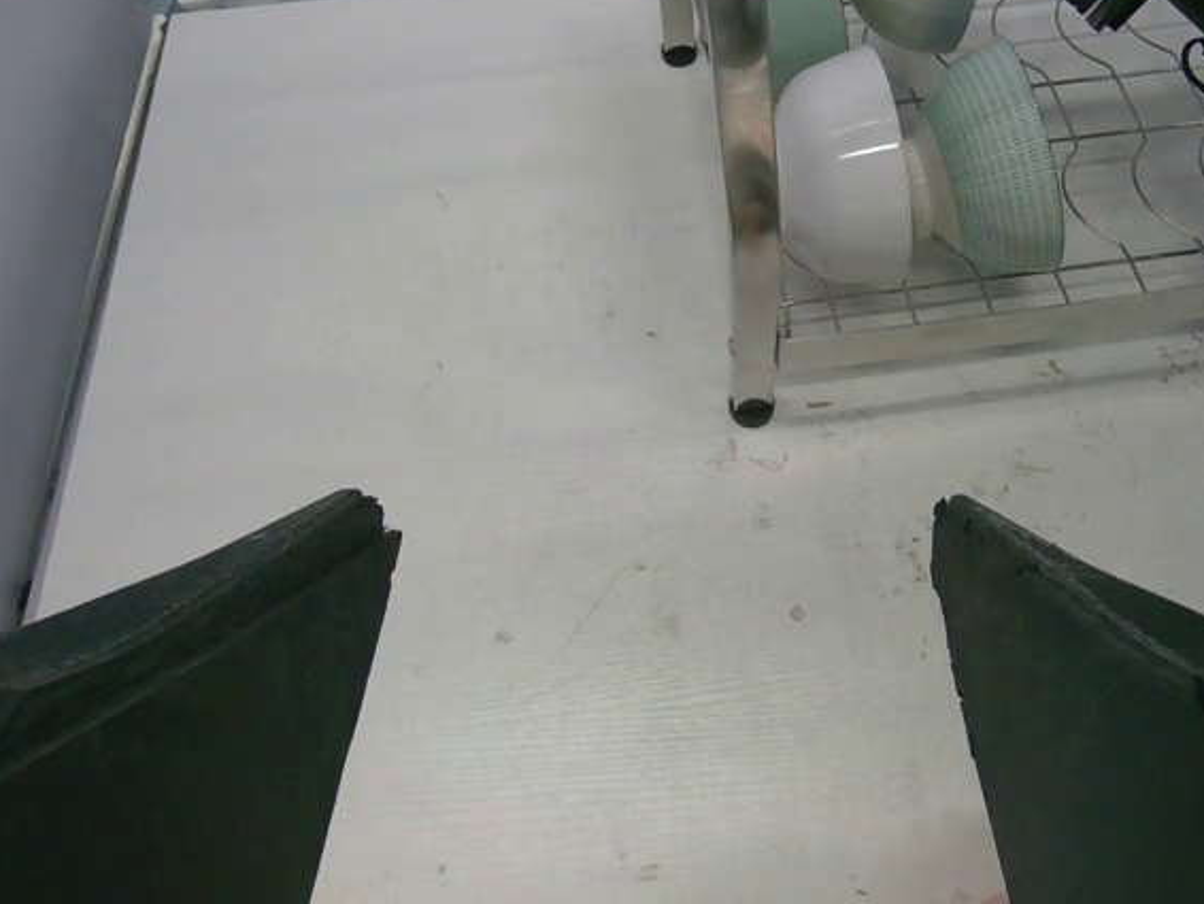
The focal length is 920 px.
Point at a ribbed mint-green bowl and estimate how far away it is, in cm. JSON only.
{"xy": [992, 126], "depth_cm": 39.2}
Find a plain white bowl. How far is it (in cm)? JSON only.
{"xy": [845, 166], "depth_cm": 38.8}
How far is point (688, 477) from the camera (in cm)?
45.9
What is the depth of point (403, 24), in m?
0.619
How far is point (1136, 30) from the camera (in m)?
0.592
